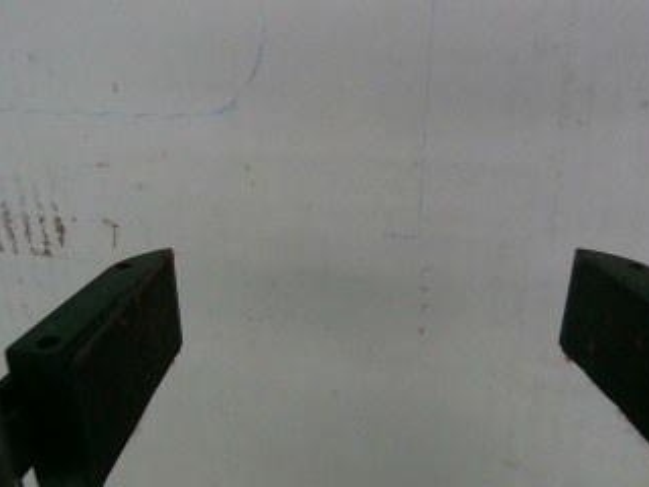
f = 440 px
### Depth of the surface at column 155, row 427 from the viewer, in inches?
10.7 in

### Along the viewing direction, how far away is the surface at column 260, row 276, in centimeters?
22.7 cm

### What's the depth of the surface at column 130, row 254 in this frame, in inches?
9.6 in

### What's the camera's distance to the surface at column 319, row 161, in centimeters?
20.5 cm

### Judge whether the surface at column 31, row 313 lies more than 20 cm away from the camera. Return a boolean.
true

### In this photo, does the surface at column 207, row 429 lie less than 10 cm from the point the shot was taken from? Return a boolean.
false

